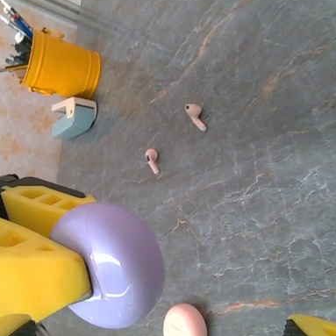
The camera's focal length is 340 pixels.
**On which side, left or right, of the fingers is the purple case located at (111, 266)? Return JSON.**
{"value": "left"}

**How far forward until the jaws are level with the purple case located at (111, 266)? Give it in inches. Return JSON.**
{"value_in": 1.0}

